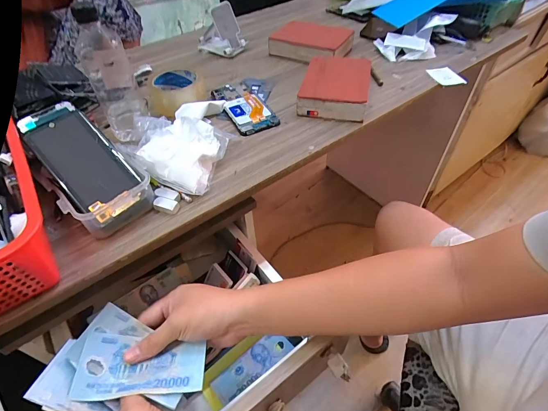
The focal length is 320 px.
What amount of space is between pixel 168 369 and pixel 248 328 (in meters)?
0.098

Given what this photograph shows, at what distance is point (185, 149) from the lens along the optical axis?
0.432 meters

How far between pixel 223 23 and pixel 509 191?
4.553 ft

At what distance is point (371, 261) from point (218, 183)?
0.749 ft

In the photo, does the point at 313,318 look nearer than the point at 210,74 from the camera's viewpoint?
Yes

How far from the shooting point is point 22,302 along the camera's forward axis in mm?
327

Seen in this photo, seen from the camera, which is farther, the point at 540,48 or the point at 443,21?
the point at 540,48

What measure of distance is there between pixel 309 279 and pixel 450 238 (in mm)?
318

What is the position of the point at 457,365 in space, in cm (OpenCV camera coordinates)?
(24.8, 21.6, 43.6)

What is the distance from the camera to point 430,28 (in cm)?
68.2

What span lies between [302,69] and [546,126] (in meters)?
1.362

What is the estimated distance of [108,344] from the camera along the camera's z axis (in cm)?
36.0

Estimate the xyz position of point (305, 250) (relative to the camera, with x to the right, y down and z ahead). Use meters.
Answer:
(0.117, 0.166, 1.177)

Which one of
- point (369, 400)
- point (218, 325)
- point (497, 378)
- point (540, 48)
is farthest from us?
point (540, 48)

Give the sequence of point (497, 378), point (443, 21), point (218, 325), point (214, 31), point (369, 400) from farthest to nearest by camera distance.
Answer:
point (369, 400), point (214, 31), point (443, 21), point (497, 378), point (218, 325)

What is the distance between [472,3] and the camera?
0.681 metres

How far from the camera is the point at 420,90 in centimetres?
59.2

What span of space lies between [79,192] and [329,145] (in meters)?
0.351

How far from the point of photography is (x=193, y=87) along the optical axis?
555 millimetres

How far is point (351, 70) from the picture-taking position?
23.42 inches

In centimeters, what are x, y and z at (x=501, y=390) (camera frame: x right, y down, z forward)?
(28.1, 22.9, 40.1)

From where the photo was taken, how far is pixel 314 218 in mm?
1325

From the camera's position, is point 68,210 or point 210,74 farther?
point 210,74
